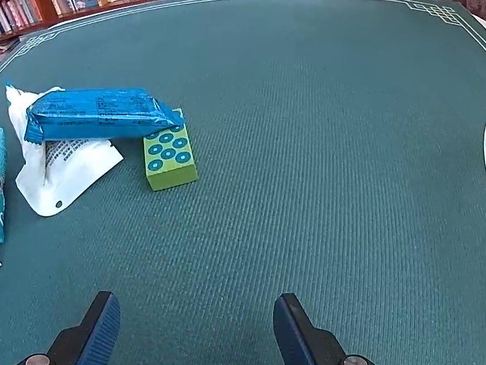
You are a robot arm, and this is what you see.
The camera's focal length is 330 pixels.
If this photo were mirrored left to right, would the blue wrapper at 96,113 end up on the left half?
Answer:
no
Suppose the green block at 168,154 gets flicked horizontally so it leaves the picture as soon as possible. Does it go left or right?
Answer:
left
